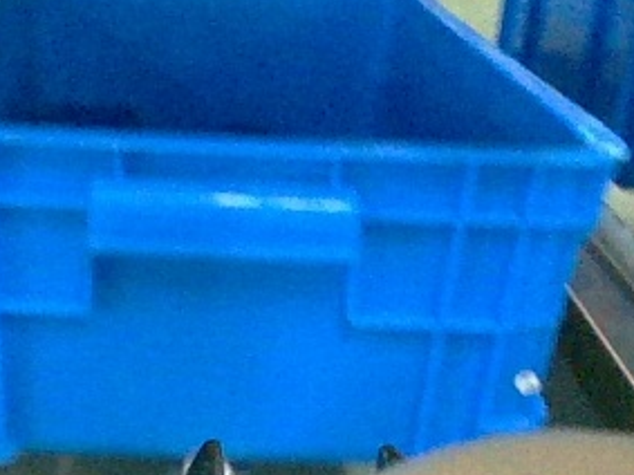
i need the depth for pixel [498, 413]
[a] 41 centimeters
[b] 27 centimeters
[a] 41 centimeters
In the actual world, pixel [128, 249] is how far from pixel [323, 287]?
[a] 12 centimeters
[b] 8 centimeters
[b] 8 centimeters
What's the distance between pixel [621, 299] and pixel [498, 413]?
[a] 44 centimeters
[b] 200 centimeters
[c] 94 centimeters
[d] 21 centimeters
[d] 21 centimeters
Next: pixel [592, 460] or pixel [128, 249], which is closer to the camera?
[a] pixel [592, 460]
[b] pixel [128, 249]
[a] pixel [592, 460]
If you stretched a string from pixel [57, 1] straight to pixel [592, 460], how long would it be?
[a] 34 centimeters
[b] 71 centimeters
[b] 71 centimeters
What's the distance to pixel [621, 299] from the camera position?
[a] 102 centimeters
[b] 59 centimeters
[b] 59 centimeters
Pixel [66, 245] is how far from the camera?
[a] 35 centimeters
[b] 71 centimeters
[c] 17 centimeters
[a] 35 centimeters
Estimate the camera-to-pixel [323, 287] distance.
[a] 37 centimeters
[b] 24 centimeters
[a] 37 centimeters
